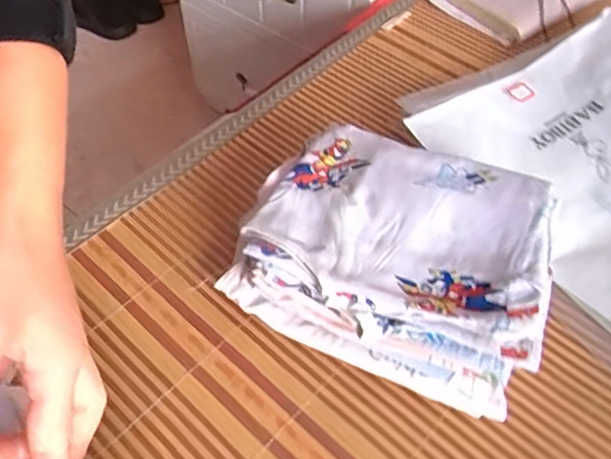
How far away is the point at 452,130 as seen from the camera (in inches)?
21.29

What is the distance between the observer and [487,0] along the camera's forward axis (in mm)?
730

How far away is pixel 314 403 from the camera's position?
0.412m

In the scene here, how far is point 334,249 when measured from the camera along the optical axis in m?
0.417

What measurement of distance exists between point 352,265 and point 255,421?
0.129 m

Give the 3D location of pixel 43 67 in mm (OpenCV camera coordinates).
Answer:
(-106, -65, 231)

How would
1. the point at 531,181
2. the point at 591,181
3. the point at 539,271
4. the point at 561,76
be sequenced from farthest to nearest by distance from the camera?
1. the point at 561,76
2. the point at 591,181
3. the point at 531,181
4. the point at 539,271

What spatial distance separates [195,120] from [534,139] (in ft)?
2.868

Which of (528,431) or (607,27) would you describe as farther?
(607,27)

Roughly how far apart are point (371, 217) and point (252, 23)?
599 mm

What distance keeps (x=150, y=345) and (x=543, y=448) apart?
29.2cm

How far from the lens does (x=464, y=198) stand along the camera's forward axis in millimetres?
433

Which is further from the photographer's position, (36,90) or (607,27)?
(607,27)

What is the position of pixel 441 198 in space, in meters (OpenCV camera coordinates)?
(0.102, -0.024, 0.431)

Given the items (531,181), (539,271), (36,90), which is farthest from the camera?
(531,181)

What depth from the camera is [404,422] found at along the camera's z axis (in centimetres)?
40.3

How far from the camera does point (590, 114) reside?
56.8cm

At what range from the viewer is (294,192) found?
0.453m

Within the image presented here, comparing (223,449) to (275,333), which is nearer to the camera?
(223,449)

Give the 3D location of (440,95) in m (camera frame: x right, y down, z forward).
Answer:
(0.137, -0.136, 0.580)

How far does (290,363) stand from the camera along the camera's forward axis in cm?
43.0

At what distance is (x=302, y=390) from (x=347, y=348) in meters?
0.045

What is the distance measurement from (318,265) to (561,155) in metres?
0.289
